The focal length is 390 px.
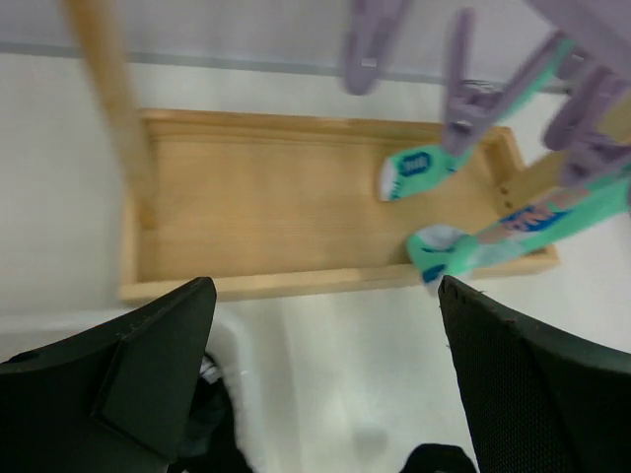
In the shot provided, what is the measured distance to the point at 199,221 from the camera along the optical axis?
479 mm

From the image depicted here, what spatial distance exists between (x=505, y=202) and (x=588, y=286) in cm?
19.2

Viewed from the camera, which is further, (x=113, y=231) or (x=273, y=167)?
(x=273, y=167)

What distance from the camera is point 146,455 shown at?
0.10m

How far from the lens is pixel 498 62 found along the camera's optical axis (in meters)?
0.71

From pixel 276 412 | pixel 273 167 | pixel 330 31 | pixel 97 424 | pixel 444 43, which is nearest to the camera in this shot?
pixel 97 424

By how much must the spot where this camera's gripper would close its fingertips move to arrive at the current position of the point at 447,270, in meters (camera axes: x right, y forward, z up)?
(0.127, 0.241, -0.015)

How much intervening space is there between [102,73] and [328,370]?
36.9 cm

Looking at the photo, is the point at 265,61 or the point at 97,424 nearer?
the point at 97,424

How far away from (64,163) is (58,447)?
1.634 feet

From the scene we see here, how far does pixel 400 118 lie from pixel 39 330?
0.56 m

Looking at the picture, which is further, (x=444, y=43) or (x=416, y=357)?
(x=444, y=43)

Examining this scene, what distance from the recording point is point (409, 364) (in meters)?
0.48

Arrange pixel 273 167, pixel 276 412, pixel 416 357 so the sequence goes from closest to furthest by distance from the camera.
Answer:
1. pixel 276 412
2. pixel 416 357
3. pixel 273 167

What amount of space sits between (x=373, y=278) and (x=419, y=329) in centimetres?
10.8

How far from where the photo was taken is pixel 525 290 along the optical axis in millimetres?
572

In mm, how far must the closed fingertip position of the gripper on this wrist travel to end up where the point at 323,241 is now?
364

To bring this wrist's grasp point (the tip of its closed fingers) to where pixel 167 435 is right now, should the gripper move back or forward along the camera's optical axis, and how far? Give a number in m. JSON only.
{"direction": "back", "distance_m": 0.041}

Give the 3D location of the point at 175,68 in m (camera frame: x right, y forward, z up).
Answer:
(-0.216, 0.566, 0.250)

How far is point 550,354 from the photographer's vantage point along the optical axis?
0.08 metres

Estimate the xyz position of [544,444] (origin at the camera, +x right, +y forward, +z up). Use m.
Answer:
(0.045, 0.076, -0.041)

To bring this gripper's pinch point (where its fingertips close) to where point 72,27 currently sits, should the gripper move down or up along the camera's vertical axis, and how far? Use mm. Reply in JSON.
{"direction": "up", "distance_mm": 134}

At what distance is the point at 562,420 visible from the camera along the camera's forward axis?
70 millimetres

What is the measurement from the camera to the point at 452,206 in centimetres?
59.1

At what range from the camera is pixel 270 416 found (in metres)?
0.42

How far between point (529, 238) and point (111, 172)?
47.2 cm

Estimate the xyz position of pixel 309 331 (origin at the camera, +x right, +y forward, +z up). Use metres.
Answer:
(-0.014, 0.467, -0.115)
